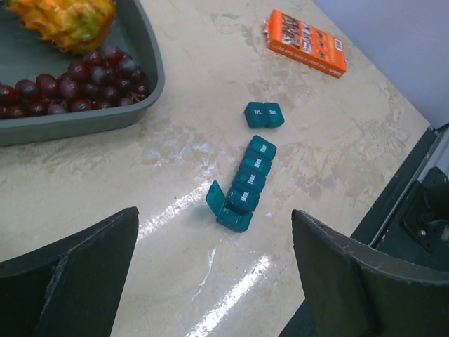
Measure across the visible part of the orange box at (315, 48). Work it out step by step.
Actual size ≈ 18.8 cm
Edges: (266, 26), (346, 63)
Size in pixels = sqrt((346 - 266)^2 + (63 - 26)^2) = 88 px
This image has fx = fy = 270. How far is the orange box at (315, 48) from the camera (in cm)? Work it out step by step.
Depth = focal length * actual size / size in pixels = 270 * 18.8 / 88 = 57.7 cm
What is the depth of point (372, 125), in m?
0.56
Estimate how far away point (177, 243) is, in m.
0.32
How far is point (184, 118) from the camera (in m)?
0.40
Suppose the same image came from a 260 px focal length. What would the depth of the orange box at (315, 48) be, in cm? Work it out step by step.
Depth = focal length * actual size / size in pixels = 260 * 18.8 / 88 = 55.5 cm
